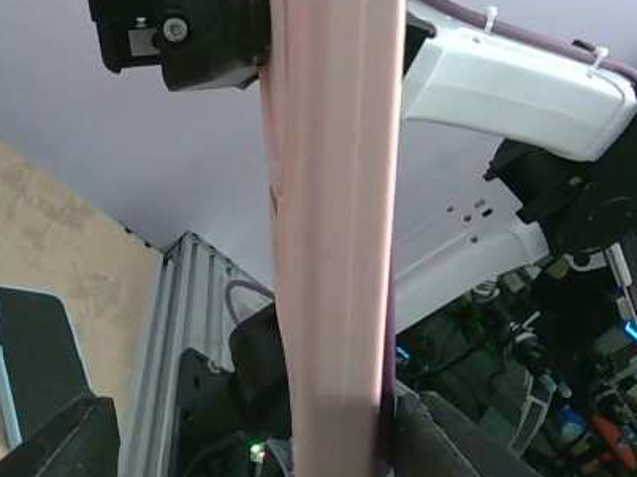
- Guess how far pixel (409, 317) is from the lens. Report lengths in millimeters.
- 494 millimeters
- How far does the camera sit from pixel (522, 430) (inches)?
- 74.5 inches
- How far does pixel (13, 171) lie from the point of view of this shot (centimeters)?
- 61.1 centimeters
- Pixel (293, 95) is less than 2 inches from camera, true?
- No
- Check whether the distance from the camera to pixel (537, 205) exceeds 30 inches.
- No
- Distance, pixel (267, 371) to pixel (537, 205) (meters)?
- 0.233 meters
